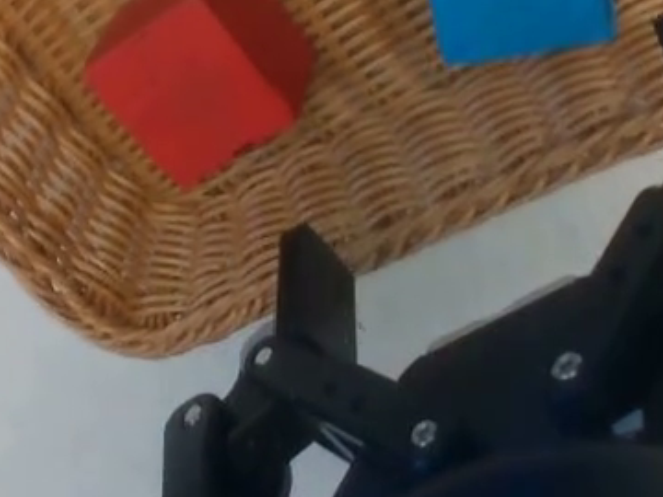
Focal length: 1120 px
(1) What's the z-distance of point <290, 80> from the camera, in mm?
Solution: 352
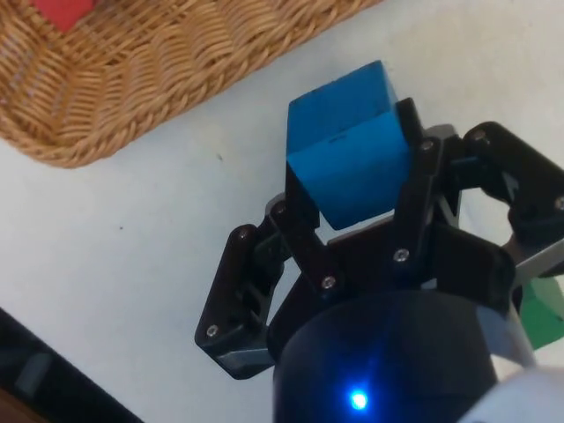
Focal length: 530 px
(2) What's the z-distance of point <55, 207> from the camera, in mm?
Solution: 416
